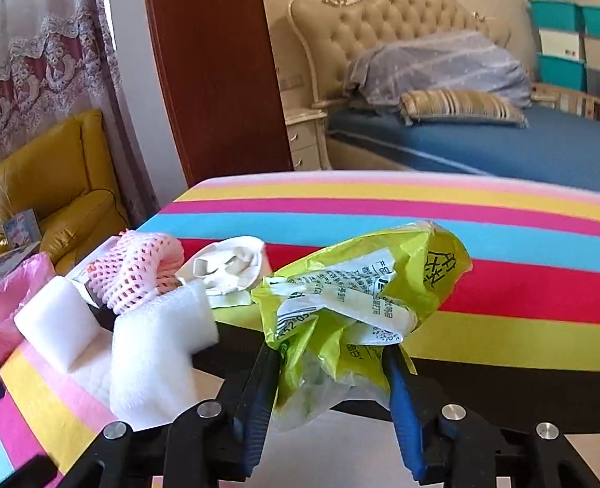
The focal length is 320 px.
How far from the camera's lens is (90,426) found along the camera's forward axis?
168mm

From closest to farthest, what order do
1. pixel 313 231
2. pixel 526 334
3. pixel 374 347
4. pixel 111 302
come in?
pixel 374 347 < pixel 526 334 < pixel 111 302 < pixel 313 231

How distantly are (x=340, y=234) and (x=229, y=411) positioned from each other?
9.78 inches

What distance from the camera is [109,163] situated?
1.400 metres

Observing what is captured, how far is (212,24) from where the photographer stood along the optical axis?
58.9cm

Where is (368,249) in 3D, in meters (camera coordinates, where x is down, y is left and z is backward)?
(0.002, -0.024, -0.111)

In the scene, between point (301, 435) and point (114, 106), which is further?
point (114, 106)

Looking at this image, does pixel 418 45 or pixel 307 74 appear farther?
pixel 307 74

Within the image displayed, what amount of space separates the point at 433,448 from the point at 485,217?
0.288 meters

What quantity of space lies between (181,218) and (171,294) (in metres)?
0.276

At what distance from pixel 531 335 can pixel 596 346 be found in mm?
53

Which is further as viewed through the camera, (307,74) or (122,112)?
(307,74)

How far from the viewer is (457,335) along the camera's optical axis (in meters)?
0.180

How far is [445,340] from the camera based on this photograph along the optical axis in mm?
180

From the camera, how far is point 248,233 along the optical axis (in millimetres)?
353

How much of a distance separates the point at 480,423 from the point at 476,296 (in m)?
0.163

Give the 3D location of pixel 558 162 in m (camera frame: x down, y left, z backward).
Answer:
(-0.280, -0.793, -0.736)

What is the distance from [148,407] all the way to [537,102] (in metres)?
3.406

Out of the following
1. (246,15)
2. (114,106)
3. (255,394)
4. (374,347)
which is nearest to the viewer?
(255,394)

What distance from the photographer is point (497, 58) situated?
58.24 inches

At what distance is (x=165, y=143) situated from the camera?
4.716ft

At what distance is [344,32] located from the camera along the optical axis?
1.678 m

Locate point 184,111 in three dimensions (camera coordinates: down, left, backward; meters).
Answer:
(-0.307, 0.269, -0.659)
